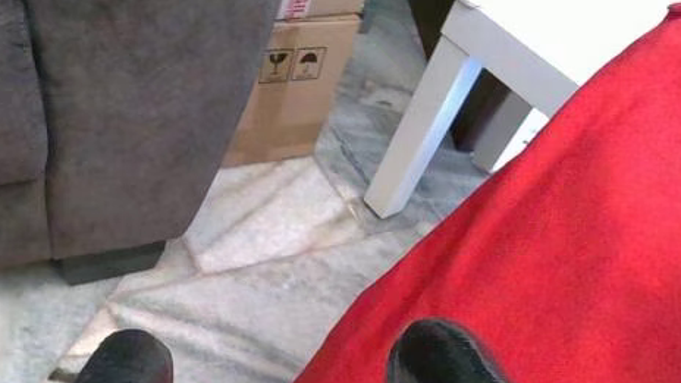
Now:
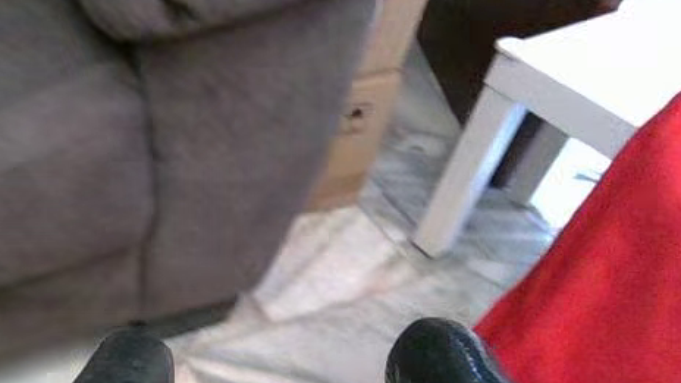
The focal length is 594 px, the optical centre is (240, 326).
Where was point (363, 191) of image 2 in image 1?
[320, 143]
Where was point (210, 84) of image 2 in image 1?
[103, 0]
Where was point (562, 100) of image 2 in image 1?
[516, 56]
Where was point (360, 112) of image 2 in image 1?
[314, 56]
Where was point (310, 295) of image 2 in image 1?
[247, 248]
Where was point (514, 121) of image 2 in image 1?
[468, 77]
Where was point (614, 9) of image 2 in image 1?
out of view
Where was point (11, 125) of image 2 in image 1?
out of view
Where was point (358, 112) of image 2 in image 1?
[312, 56]
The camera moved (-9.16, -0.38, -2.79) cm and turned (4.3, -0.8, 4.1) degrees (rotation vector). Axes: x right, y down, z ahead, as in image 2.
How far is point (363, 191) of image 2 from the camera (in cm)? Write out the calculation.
In image 1: (320, 143)
Lens distortion: small
Without the rotation = (320, 143) rotated by (-4.3, 0.8, -4.1) degrees = (315, 185)
Disparity in x = 315 - 363 = -48 px
Pixels from centre = 315 - 240 = 75 px
Depth = (focal length · move right - pixels from centre · move ahead) / disparity = (594 · (-9.16) - 75 · (-2.79)) / (-48) = (-5441.04 - (-209.25)) / (-48) = -5231.79 / (-48) = 109.0 cm
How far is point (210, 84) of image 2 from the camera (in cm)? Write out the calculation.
In image 1: (103, 0)
Lens distortion: small
Without the rotation = (103, 0) rotated by (-4.3, 0.8, -4.1) degrees = (96, 66)
Disparity in x = 96 - 210 = -114 px
Pixels from centre = 96 - 240 = -144 px
Depth = (focal length · move right - pixels from centre · move ahead) / disparity = (594 · (-9.16) - (-144) · (-2.79)) / (-114) = (-5441.04 - 401.76) / (-114) = -5842.8 / (-114) = 51.3 cm
